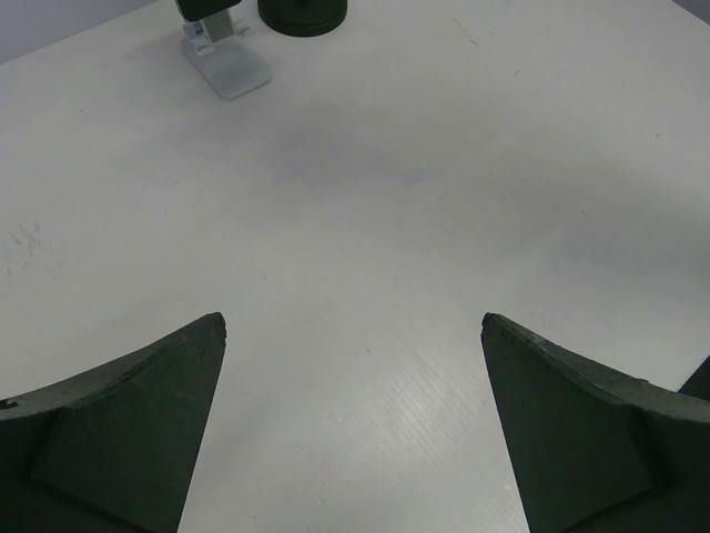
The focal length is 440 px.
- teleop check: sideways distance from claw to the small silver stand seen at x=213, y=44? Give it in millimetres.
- left by 158 millimetres
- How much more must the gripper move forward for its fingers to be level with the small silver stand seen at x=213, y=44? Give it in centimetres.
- 41.3 centimetres
